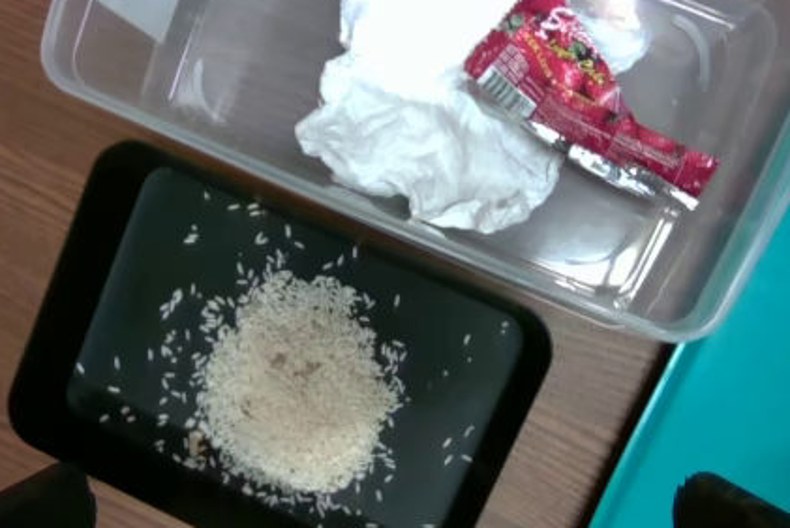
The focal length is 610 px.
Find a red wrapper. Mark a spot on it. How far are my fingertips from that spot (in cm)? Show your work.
Where the fingertips would meet: pixel (381, 498), depth ≈ 9.5 cm
Red wrapper: pixel (537, 64), depth ≈ 31.3 cm
Forward = object depth − fingertip depth = 31.3 − 9.5 = 21.8 cm
Right of the fingertips ≈ 7.8 cm
Down from the fingertips ≈ -14.6 cm
Distance = √(forward² + right² + down²) = √(21.8² + 7.8² + (-14.6)²) = 27.4 cm
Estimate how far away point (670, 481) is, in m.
0.346
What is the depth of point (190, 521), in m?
0.372
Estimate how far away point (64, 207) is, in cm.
38.4
